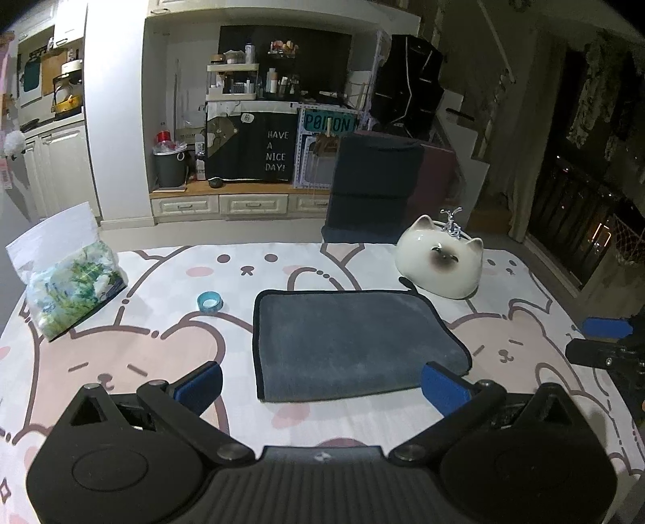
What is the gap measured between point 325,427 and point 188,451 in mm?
298

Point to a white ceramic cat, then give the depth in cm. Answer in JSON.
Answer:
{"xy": [440, 262], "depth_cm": 50.2}

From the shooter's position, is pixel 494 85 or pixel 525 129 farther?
pixel 525 129

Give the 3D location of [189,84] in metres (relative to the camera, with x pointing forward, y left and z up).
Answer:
(1.669, 0.977, 1.555)

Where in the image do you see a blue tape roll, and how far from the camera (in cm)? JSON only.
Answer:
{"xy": [209, 301], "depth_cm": 43.8}

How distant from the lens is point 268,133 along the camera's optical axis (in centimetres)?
176.1

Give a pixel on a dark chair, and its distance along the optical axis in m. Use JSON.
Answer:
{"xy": [373, 186], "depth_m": 1.191}

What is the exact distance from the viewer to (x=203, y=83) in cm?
169.4

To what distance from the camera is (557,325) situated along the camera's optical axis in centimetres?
52.3

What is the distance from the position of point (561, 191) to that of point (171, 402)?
323.8cm

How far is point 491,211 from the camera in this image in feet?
8.17

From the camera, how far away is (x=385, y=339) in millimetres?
427

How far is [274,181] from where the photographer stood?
2.01m

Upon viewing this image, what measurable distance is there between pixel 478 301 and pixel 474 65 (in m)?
2.09

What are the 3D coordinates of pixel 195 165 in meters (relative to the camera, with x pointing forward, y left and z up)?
(1.897, 0.912, 0.932)

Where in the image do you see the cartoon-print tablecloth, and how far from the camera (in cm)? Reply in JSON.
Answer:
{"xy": [121, 363], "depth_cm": 33.8}

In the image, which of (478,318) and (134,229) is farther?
(134,229)

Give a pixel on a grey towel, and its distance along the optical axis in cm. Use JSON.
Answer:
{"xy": [351, 343], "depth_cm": 41.3}

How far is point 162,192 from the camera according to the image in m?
1.80

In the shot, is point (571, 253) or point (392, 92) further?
point (571, 253)

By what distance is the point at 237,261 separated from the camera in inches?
20.89

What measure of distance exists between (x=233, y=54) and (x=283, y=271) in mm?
1783
